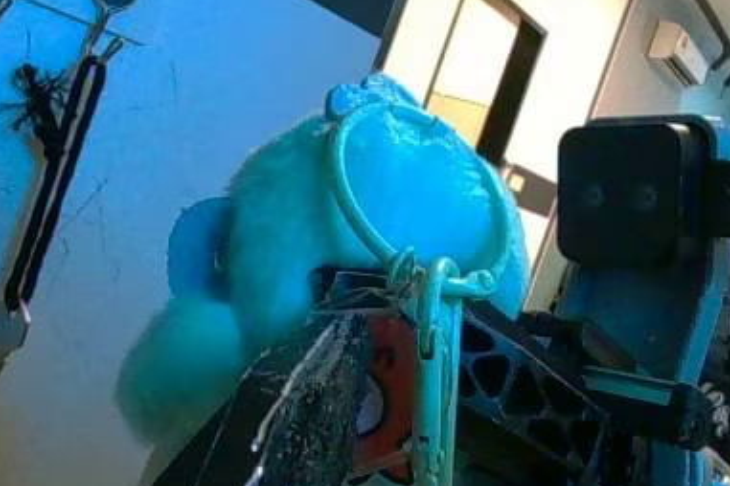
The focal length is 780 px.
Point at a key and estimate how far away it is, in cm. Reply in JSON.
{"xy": [12, 326], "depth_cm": 29.2}
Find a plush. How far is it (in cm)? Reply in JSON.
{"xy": [246, 249], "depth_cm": 13.3}
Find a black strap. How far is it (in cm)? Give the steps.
Pixel: (92, 71)
Edge pixels: (12, 311), (97, 55)
Size in the image = √((97 - 12)² + (311 - 55)²) = 270 px
True size ≈ 10.2 cm
Distance = focal length · true size / size in the image = 780 · 10.2 / 270 = 29.5 cm
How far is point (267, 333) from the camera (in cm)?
12.7
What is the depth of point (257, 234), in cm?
13.3
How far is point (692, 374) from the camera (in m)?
0.199
